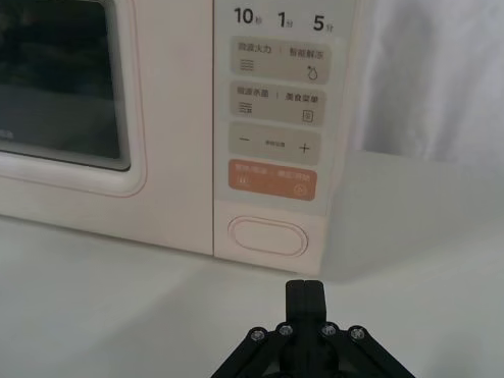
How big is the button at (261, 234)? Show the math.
Actual size ≈ 5.8 cm
Endpoints: (227, 229), (307, 242)
Size in the image = √((307 - 227)² + (242 - 229)²) = 81 px
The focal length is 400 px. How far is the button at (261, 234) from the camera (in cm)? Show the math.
Distance = focal length · actual size / size in the image = 400 · 5.8 / 81 = 28.6 cm
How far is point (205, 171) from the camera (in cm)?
27.3
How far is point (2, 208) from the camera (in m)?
0.324
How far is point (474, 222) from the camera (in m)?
0.396
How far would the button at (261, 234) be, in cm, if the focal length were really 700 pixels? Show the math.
Distance = focal length · actual size / size in the image = 700 · 5.8 / 81 = 50.1 cm
